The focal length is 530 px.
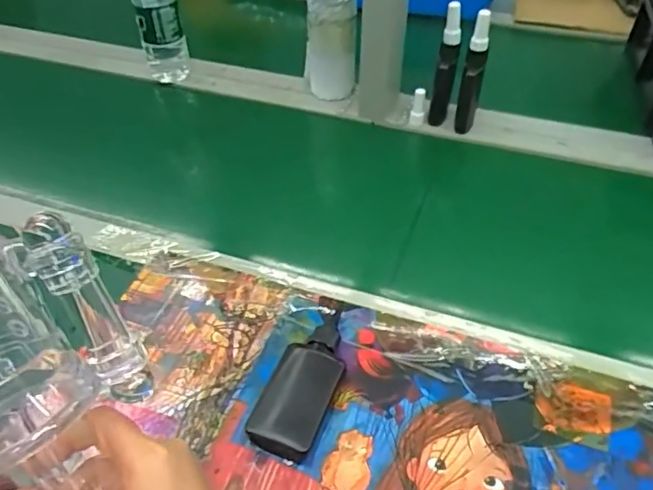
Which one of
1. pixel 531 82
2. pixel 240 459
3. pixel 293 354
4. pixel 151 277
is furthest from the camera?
pixel 531 82

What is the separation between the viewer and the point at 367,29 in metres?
0.684

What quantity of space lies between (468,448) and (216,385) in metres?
0.214

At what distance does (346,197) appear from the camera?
2.914ft

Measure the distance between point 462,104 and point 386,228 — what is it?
249 millimetres

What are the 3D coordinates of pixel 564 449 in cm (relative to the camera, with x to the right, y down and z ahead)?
(18.6, 16.0, 41.8)

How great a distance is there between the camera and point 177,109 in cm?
86.0

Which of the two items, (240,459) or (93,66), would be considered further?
(93,66)

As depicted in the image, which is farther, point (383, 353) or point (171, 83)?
point (171, 83)

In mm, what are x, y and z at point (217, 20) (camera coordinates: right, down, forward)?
(-228, -472, 1122)

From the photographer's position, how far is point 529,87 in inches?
42.23

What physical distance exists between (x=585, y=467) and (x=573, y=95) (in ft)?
2.868

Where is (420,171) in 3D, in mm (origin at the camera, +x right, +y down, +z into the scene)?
(140, -109, 795)

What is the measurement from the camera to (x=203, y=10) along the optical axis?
3.711 feet

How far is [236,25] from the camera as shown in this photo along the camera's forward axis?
112.6 centimetres

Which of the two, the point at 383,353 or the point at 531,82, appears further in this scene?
the point at 531,82

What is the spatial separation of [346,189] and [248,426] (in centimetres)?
52.4

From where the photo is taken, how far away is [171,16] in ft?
2.506

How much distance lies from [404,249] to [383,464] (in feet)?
1.640

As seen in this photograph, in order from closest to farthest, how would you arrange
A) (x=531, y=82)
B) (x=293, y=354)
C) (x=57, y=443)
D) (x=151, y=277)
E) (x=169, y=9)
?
1. (x=57, y=443)
2. (x=293, y=354)
3. (x=151, y=277)
4. (x=169, y=9)
5. (x=531, y=82)

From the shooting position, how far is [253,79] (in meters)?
0.830

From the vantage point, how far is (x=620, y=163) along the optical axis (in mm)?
683

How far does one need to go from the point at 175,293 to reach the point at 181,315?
1.15 inches
